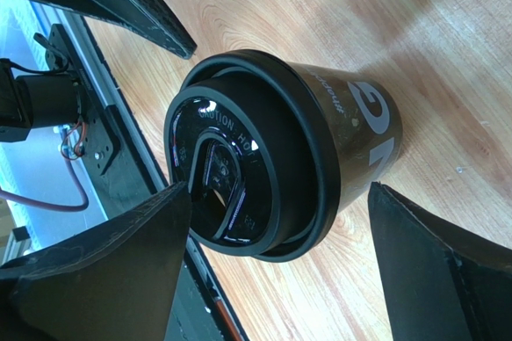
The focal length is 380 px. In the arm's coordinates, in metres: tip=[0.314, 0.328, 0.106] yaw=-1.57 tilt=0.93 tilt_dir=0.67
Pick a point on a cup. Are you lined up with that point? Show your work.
Cup: at (283, 128)
Spot straight below the gripper: (278, 190)
Offset right in the image: about 0.009 m
Offset up in the image: about 0.026 m
Image right, in the arm's axes = (cos(yaw), sin(yaw)) = (cos(-1.57), sin(-1.57)) = (0.001, -1.000)
Image up, in the arm's axes = (-sin(yaw), cos(yaw)) = (1.000, 0.001)
Move = offset right * image right + offset up * image up = 0.009 * (0.001, -1.000) + 0.026 * (1.000, 0.001) = (0.026, -0.009) m
Target = tip + move = (0.314, 0.328) + (0.026, -0.009) = (0.340, 0.319) m
Length of the move = sqrt(0.026^2 + (-0.009)^2) = 0.028 m
Lined up (within 0.02 m)? 0.028 >= 0.02, so no
